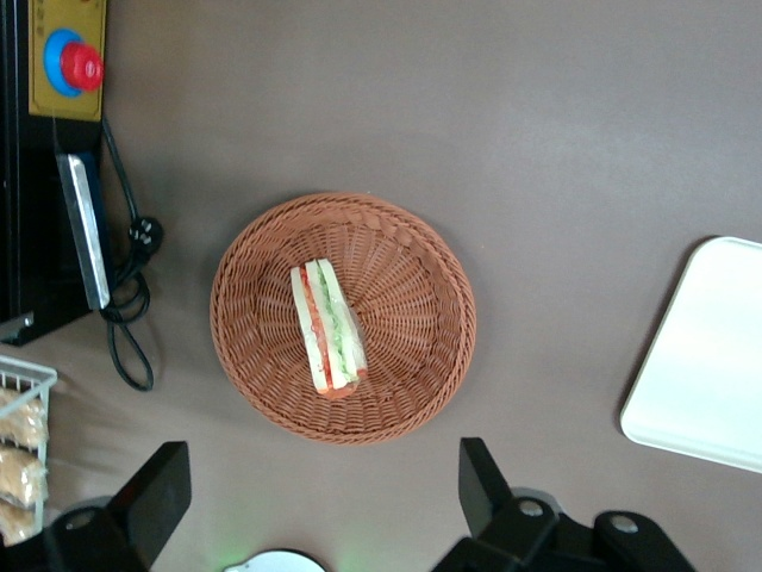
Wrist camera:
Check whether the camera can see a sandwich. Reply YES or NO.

YES.

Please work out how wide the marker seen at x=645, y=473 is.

Not found.

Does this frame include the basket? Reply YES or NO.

YES.

